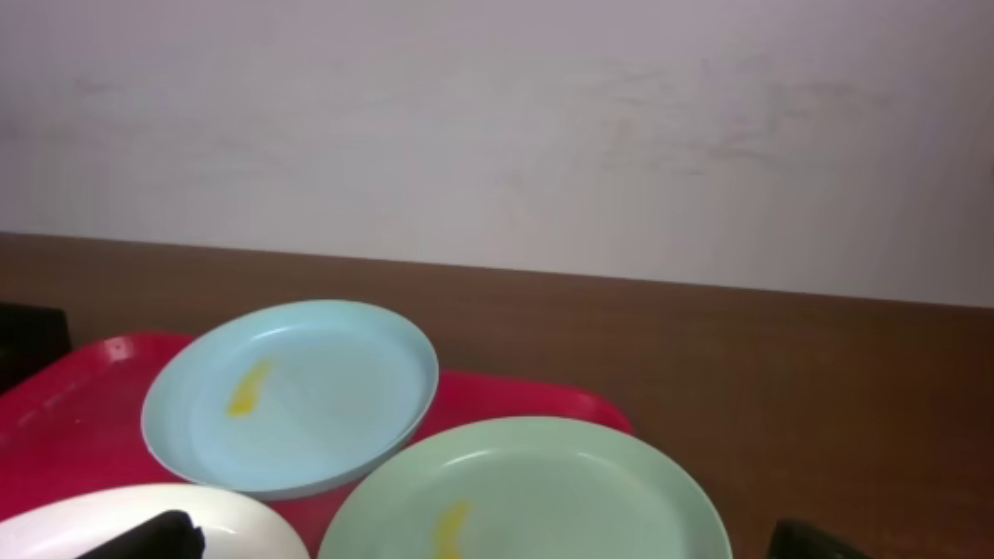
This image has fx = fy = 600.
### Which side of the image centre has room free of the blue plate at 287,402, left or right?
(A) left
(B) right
(B) right

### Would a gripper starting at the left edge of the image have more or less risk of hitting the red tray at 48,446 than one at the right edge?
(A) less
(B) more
(B) more

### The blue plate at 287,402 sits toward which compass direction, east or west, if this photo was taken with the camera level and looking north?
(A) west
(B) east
(A) west

